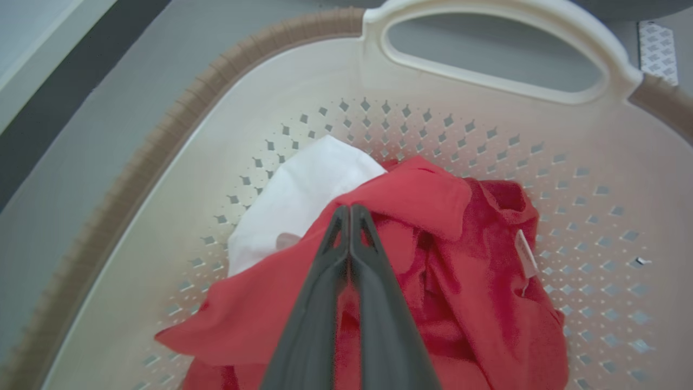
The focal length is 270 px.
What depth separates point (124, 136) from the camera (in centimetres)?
30.2

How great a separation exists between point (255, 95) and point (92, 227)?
0.08m

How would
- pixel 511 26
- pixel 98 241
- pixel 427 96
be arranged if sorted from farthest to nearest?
pixel 511 26
pixel 427 96
pixel 98 241

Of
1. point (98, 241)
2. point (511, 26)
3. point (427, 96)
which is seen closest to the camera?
point (98, 241)

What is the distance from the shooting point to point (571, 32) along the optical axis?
0.264 feet

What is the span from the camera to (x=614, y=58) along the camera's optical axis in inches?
3.18

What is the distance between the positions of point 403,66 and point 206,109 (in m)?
0.08

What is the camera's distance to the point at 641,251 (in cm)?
11.2

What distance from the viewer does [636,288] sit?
11.5cm

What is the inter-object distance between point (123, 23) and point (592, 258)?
20.80 inches

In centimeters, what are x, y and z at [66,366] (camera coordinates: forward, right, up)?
(8.8, -10.2, -5.8)

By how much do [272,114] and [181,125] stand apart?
43mm

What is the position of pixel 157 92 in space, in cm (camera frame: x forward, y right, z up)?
(32.2, -23.9, 14.5)

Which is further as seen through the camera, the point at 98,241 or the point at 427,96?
the point at 427,96

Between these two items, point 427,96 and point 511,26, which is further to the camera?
point 511,26

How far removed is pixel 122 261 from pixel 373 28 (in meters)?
0.13

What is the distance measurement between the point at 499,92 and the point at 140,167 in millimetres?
147

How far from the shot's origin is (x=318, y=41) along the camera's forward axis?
0.351ft

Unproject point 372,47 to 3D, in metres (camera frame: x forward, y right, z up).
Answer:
(0.108, 0.011, 0.067)

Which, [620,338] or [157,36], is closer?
[620,338]

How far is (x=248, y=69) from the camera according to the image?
0.11 metres

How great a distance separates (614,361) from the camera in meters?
0.12

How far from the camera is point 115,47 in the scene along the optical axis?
1.073 feet
